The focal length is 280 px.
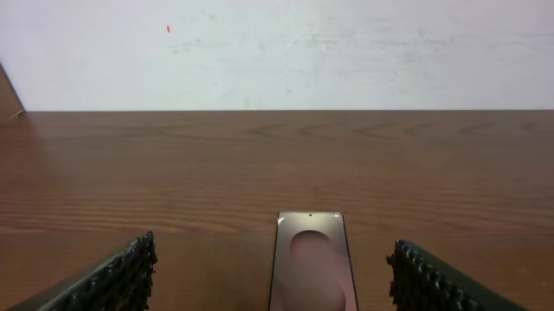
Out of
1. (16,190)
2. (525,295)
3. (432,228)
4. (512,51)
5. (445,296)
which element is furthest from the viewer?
(512,51)

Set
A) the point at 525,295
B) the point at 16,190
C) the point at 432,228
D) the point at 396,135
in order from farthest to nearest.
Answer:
the point at 396,135 > the point at 16,190 > the point at 432,228 > the point at 525,295

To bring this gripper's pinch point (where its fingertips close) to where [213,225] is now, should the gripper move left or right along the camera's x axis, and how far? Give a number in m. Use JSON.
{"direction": "left", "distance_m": 0.077}

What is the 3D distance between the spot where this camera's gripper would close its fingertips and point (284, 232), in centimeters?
22.4

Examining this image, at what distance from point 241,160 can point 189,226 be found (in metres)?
0.15

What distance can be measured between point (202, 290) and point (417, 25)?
0.57m

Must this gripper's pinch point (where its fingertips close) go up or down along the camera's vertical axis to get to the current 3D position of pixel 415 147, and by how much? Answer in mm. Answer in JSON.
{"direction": "up", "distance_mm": 49}

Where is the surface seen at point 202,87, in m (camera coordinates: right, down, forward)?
(-0.159, -0.142, 0.585)

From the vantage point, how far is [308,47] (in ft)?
1.79

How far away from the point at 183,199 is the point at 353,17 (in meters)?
0.44

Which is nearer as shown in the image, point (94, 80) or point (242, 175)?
point (242, 175)

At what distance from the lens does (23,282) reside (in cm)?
26.8

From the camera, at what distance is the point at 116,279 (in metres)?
0.07

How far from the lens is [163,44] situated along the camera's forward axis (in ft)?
1.77

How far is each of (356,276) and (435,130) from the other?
0.38 m

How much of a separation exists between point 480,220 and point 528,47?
1.477 feet

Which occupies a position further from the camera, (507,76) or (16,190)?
(507,76)

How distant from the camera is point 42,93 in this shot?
59.0 centimetres

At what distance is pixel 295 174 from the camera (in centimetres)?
41.8

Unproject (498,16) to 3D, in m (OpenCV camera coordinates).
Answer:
(0.415, -0.264, 0.528)

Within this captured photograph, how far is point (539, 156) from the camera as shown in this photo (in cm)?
45.8

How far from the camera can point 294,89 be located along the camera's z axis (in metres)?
0.59

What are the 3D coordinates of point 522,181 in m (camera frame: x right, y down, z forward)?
(0.349, 0.037, 0.400)

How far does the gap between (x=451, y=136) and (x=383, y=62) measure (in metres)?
0.19

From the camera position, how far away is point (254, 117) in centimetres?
58.2

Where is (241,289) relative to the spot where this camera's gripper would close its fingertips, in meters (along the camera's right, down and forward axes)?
(-0.035, 0.092, 0.167)

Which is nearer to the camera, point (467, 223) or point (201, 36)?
point (467, 223)
